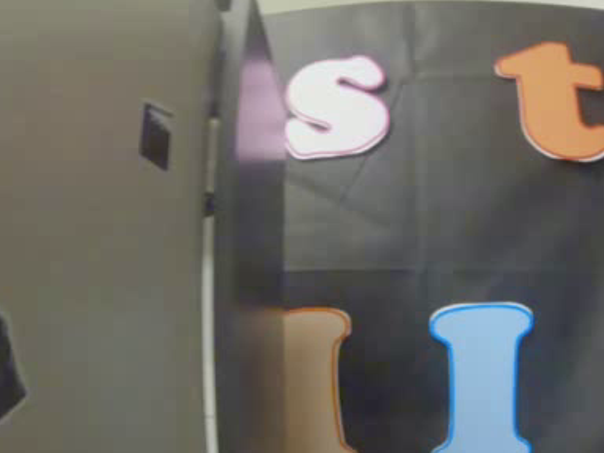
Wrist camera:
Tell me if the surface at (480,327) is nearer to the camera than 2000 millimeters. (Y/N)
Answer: Y
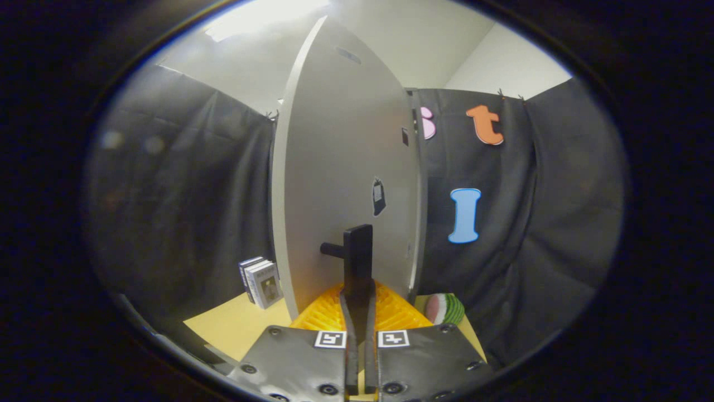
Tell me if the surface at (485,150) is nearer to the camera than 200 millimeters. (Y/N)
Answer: N
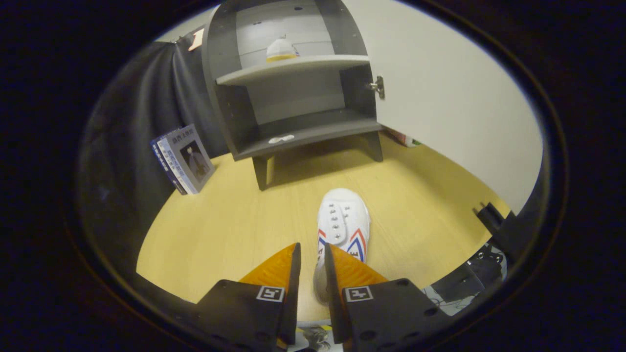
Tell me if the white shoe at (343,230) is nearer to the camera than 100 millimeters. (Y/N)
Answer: Y
